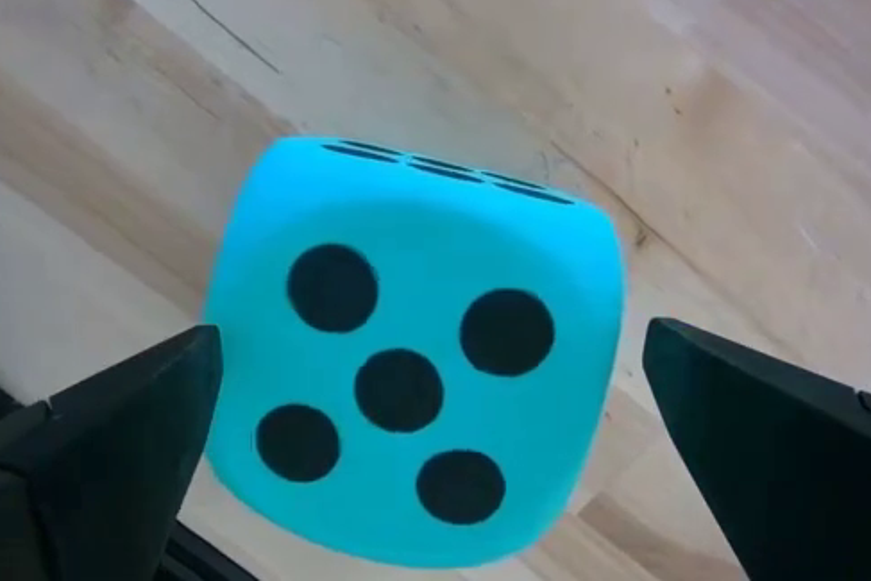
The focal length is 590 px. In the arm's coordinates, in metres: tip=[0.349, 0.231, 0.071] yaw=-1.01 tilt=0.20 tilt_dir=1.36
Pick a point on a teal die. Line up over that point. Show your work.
Teal die: at (414, 306)
Where the gripper would land: (450, 352)
Error right in the picture ≈ -0.007 m
Error up in the picture ≈ 0.008 m
Picture right, in the arm's axes = (cos(yaw), sin(yaw)) = (cos(-1.01), sin(-1.01)) = (0.532, -0.847)
Picture up, in the arm's axes = (-sin(yaw), cos(yaw)) = (0.847, 0.532)
Move = error right · picture right + error up · picture up = -0.007 · (0.532, -0.847) + 0.008 · (0.847, 0.532) = (0.003, 0.010) m
New position = tip + move = (0.349, 0.231) + (0.003, 0.010) = (0.352, 0.241) m
Distance to move = √(0.003² + 0.010²) = 0.010 m
Lined up already (within 0.02 m)? 0.010 < 0.02, so yes
